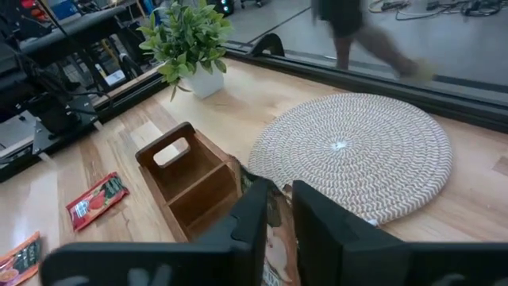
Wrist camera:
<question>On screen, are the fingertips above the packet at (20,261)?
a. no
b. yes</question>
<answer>b</answer>
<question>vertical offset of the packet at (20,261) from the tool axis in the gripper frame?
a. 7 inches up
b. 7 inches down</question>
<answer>b</answer>
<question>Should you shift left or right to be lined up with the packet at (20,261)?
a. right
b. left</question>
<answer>b</answer>
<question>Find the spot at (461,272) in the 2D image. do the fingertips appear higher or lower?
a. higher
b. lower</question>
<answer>a</answer>
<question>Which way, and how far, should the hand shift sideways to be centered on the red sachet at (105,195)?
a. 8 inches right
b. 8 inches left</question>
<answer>b</answer>
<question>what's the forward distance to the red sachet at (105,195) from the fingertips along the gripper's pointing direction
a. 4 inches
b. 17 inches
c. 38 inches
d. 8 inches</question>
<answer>d</answer>
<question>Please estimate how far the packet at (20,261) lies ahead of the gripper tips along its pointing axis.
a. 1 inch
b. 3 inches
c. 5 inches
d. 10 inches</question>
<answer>c</answer>
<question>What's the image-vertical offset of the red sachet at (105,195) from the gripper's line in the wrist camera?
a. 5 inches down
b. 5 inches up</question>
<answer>a</answer>
